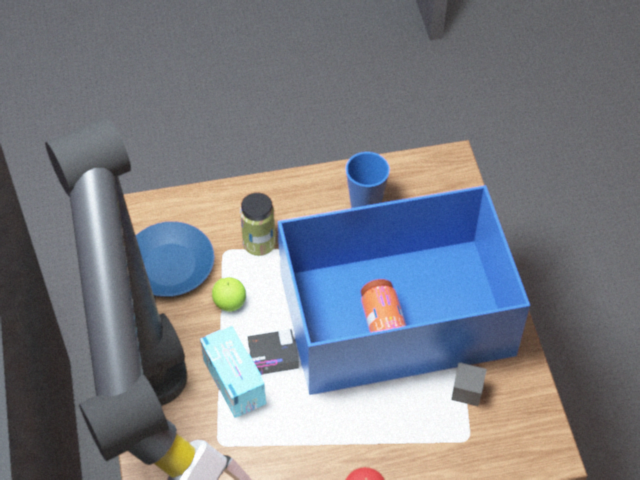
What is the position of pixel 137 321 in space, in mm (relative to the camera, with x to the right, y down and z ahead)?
(-296, 132, 2037)

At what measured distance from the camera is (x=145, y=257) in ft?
7.735

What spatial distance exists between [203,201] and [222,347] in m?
0.385

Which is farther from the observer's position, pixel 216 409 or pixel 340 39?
pixel 340 39

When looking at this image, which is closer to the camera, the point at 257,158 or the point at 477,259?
the point at 477,259

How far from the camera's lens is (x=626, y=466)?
2.779m

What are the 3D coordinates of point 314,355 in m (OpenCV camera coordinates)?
(-0.009, 0.192, 2.086)

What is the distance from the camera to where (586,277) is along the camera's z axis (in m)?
3.068

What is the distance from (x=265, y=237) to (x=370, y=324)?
0.261 metres

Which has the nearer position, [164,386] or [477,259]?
[164,386]

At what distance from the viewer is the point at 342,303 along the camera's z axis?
7.555 ft

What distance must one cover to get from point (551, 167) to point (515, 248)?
0.926 ft

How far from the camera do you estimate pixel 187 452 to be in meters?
1.787

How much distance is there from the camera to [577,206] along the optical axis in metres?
3.193

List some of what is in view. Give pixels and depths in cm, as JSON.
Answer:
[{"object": "jar", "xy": [258, 224], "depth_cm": 227.6}, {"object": "block", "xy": [468, 384], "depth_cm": 215.4}]

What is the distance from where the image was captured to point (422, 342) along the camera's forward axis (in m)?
2.129

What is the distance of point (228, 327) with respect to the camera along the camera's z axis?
7.172 feet

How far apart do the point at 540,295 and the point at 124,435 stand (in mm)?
1546
